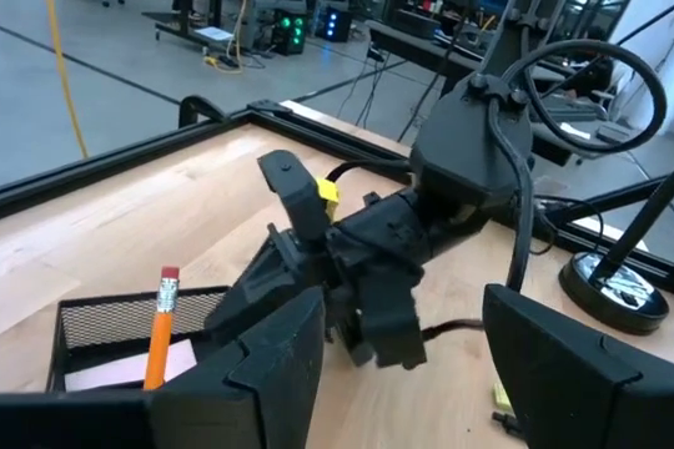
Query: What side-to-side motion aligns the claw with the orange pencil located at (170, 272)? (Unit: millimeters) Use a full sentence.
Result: The lateral offset of the orange pencil located at (170, 272) from the gripper fingertips is 92 millimeters left.
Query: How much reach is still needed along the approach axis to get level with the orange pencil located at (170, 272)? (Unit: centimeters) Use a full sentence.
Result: The axial distance from the jaws to the orange pencil located at (170, 272) is 5.6 centimeters.
